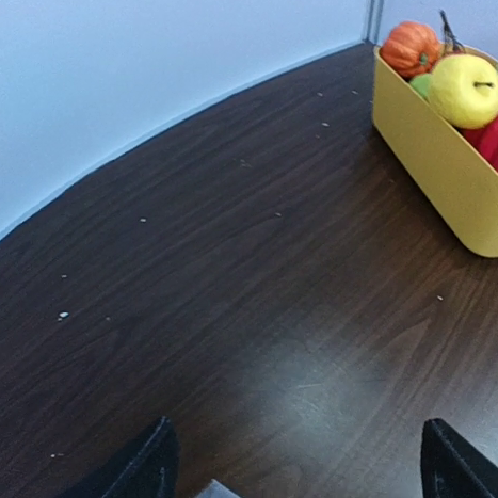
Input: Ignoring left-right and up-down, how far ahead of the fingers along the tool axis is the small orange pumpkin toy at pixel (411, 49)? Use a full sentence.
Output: The small orange pumpkin toy at pixel (411, 49) lies ahead of the gripper tips, along the gripper axis, by 38.0 cm.
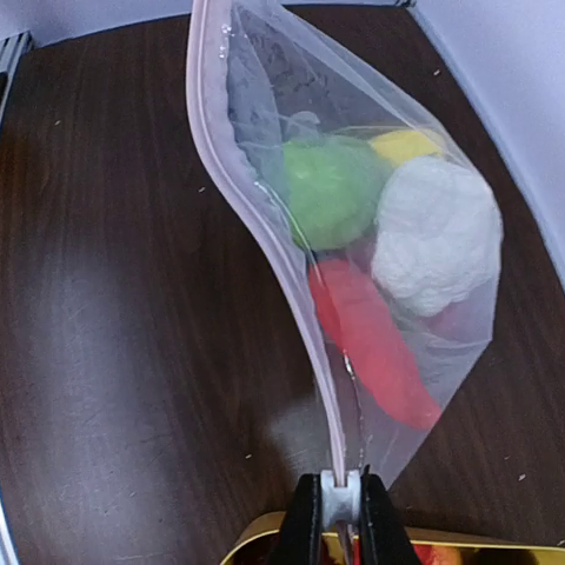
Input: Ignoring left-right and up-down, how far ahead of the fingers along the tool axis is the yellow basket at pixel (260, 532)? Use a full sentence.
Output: The yellow basket at pixel (260, 532) lies ahead of the gripper tips, along the gripper axis, by 7.8 cm.
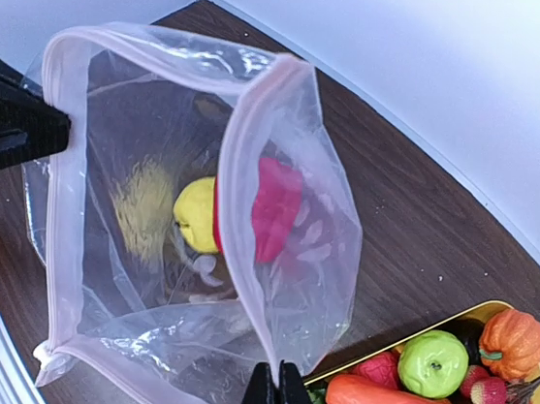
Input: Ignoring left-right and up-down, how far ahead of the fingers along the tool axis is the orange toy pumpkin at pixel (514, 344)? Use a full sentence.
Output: The orange toy pumpkin at pixel (514, 344) lies ahead of the gripper tips, along the gripper axis, by 10.6 cm.
